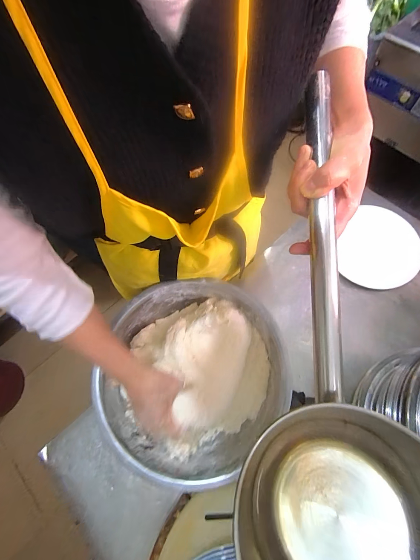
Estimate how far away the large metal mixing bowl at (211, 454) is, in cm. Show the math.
Edges: (192, 280), (192, 489)
Physical span ~ 39.8 cm
Span in the image = 489 - 280 = 209 px
Focal length ~ 250 px
Depth = focal length * physical span / span in the image = 250 * 39.8 / 209 = 47.6 cm
